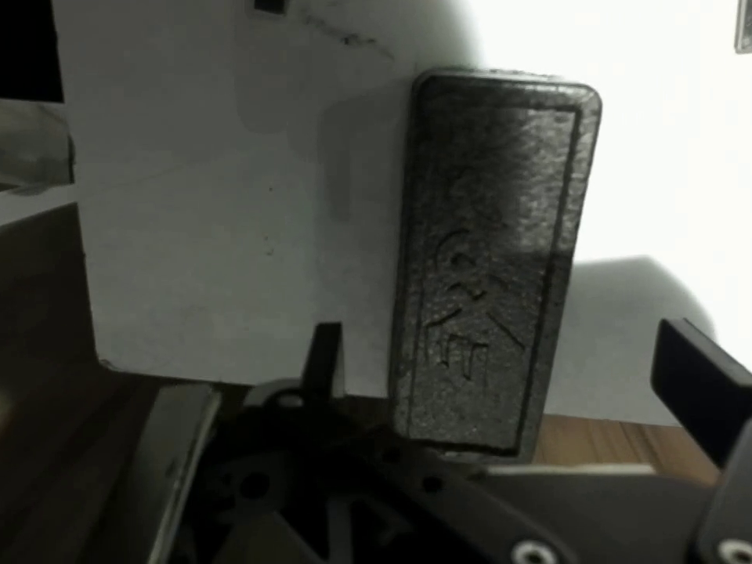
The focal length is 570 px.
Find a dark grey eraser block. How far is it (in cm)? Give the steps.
Pixel: (486, 236)
Edge pixels: (463, 452), (509, 73)
Apparent size = √((509 - 463)² + (452 - 73)²) = 382 px
Physical size ≈ 12.7 cm
Distance = focal length · physical size / apparent size = 570 · 12.7 / 382 = 19.0 cm
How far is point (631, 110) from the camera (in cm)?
18.1
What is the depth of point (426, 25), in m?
0.177
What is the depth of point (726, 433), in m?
0.129
